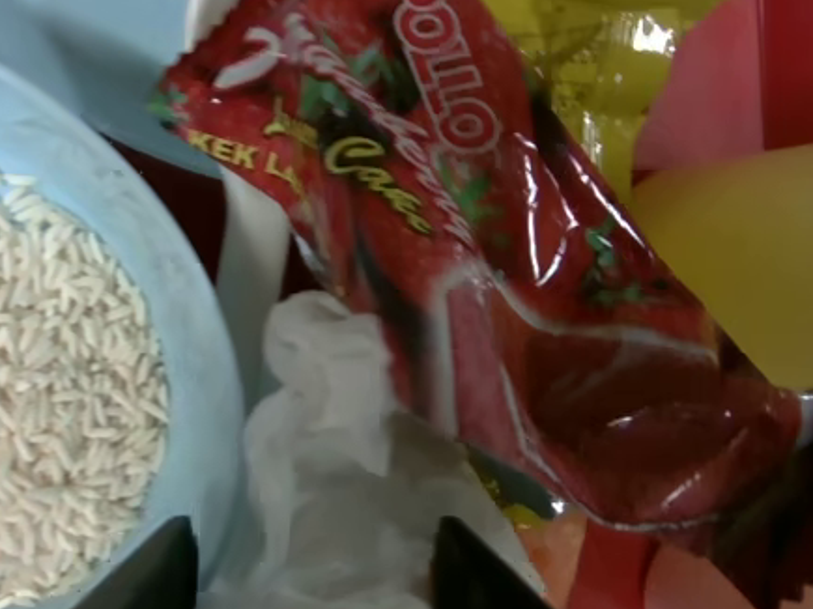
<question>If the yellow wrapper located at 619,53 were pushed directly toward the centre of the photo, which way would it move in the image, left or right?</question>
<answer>left</answer>
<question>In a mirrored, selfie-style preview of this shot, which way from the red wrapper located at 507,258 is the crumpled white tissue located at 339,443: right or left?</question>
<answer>right</answer>
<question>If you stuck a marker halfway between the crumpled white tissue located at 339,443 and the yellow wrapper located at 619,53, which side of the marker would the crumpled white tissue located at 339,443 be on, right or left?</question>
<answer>left</answer>
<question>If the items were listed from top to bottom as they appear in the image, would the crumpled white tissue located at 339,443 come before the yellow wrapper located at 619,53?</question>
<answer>no</answer>
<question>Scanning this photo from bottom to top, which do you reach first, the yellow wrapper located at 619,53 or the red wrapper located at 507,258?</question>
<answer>the red wrapper</answer>
